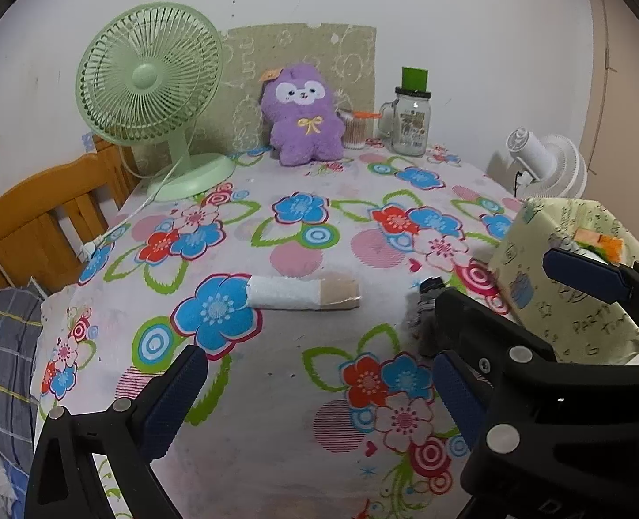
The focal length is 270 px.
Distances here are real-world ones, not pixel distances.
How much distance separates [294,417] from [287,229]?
0.212 metres

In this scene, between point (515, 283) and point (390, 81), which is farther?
point (390, 81)

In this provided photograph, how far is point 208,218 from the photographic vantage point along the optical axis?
1.131ft

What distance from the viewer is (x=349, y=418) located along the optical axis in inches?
6.16

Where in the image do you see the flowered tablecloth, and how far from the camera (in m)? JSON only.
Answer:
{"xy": [271, 359], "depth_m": 0.192}

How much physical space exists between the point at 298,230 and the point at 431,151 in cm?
41.4

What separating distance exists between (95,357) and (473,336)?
11.37 inches

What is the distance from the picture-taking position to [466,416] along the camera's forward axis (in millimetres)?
66

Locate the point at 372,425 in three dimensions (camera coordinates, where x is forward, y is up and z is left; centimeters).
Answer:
(15.2, -10.8, -3.5)

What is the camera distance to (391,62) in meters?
0.489

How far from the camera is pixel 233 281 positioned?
0.254 m

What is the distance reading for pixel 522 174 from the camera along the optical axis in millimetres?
599

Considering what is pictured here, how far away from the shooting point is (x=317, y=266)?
267mm

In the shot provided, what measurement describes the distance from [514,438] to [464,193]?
431mm

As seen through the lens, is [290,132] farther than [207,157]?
No

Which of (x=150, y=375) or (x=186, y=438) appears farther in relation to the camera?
(x=150, y=375)

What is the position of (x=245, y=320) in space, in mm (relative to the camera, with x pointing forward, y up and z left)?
(220, -51, 63)

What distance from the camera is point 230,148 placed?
543mm
